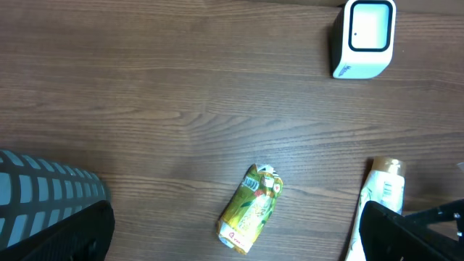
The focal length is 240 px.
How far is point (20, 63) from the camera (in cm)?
45.7
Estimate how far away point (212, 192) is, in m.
0.410
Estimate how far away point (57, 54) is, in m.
0.463
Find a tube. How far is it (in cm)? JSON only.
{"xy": [382, 191], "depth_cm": 38.4}
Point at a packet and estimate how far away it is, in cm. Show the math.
Location: (249, 210)
Edges: (227, 246), (273, 169)
Apparent size = sqrt((273 - 227)^2 + (246 - 169)^2) = 90 px
True size: about 13.7 cm
Depth = focal length * true size / apparent size = 240 * 13.7 / 90 = 36.5 cm
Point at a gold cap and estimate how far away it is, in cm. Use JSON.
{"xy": [386, 164], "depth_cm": 40.2}
